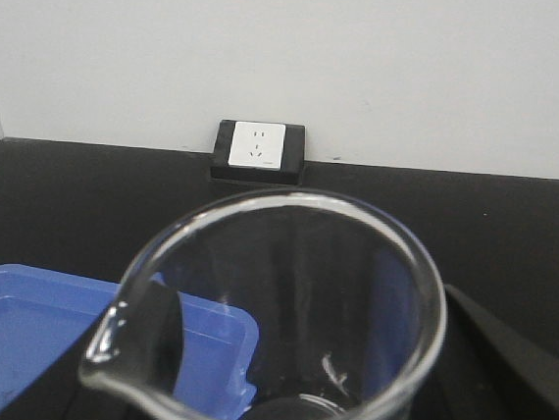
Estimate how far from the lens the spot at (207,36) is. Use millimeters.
770 mm.
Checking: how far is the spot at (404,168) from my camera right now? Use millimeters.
836 mm.
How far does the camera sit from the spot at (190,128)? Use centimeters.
86.0 cm.
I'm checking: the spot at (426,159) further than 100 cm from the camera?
No.
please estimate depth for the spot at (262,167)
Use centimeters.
78.1 cm.
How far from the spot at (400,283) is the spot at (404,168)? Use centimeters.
75.7 cm.
